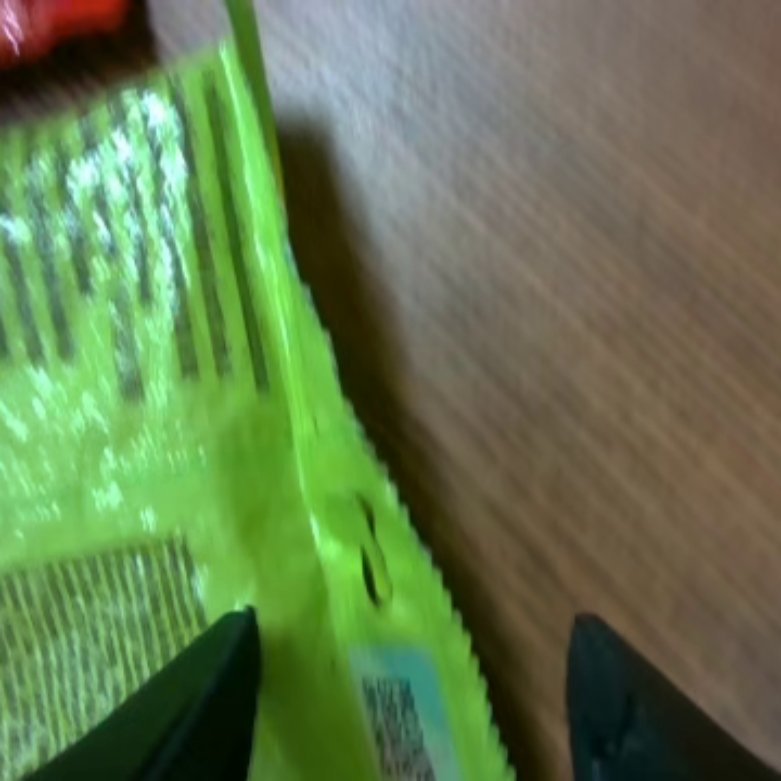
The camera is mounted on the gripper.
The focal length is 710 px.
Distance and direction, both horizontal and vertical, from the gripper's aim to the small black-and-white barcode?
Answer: left 0.003 meters and down 0.009 meters
